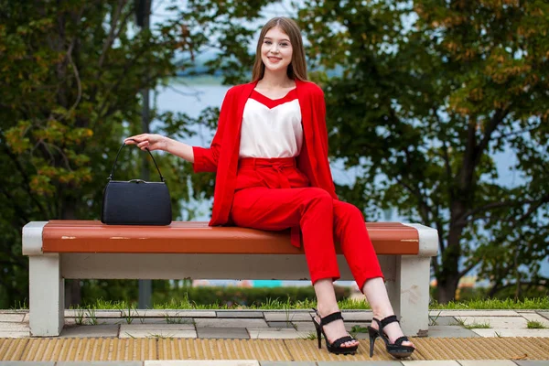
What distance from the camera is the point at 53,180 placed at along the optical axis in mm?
11367

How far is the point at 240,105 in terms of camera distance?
186 inches

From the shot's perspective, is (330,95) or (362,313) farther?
(330,95)

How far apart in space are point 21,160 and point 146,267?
8.43 m

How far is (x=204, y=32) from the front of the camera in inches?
461

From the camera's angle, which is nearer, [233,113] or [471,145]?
[233,113]

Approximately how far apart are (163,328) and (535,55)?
587 centimetres

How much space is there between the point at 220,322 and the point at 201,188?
655 cm

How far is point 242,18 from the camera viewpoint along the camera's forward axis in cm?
1173

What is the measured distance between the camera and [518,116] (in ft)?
33.4

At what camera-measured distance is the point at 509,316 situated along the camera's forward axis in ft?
17.1

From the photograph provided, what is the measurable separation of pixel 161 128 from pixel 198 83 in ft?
3.16

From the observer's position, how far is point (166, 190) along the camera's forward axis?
4.58 metres

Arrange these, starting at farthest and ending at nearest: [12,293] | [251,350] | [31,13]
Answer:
1. [12,293]
2. [31,13]
3. [251,350]

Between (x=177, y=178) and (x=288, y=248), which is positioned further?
(x=177, y=178)

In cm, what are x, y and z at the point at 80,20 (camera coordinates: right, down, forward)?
(-250, -209, 1172)

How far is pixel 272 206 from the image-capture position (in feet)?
14.3

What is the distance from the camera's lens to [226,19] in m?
11.7

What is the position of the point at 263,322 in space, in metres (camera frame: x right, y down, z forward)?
(-0.06, 0.75, 4.88)

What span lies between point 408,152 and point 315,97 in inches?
266

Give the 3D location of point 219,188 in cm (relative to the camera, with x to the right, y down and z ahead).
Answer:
(-28, 3, 459)

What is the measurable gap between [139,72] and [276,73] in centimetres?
740

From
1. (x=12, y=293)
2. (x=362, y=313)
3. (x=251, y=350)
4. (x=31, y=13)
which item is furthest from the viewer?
(x=12, y=293)
